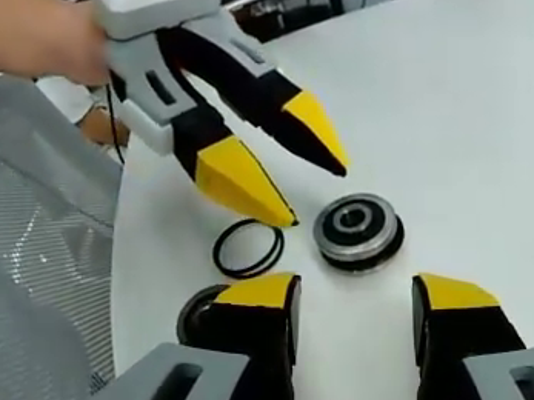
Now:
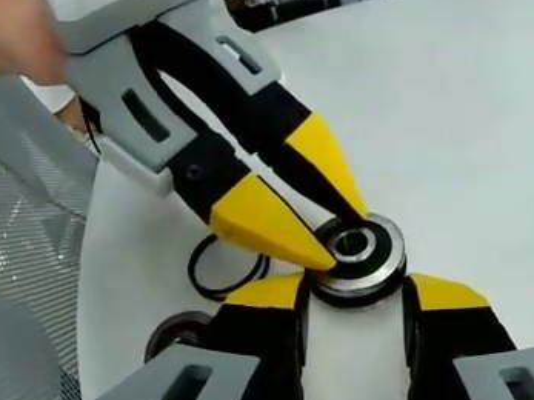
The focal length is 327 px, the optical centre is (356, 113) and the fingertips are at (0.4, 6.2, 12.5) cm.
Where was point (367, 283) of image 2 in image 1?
[364, 248]
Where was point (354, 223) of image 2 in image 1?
[354, 201]
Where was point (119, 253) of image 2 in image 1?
[148, 240]
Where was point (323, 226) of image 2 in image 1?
[331, 205]
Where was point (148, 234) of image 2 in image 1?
[174, 220]
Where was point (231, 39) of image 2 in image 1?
[240, 41]
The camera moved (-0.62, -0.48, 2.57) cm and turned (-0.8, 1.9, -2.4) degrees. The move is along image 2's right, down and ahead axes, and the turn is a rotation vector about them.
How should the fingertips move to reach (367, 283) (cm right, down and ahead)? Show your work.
Same point in image 1: (364, 248)
Lens distortion: too large to triangulate
Depth by eye: about 11.0 cm
Right of the camera: about 0.4 cm
Down from the camera: about 6.3 cm
From the fingertips = (right, down, depth) - fingertips = (0.4, 6.3, 11.0) - (0.4, 6.2, 12.5) = (0.0, 0.1, -1.5) cm
Would the fingertips close on that exact spot? yes
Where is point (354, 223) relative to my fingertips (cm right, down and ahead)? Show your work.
Same point in image 1: (354, 201)
Lens distortion: too large to triangulate
Depth by eye: about 13.2 cm
Right of the camera: about -0.1 cm
Down from the camera: about 4.6 cm
From the fingertips = (right, down, depth) - fingertips = (-0.1, 4.6, 13.2) - (0.4, 6.2, 12.5) = (-0.5, -1.6, 0.7) cm
Would the fingertips close on that exact spot? maybe
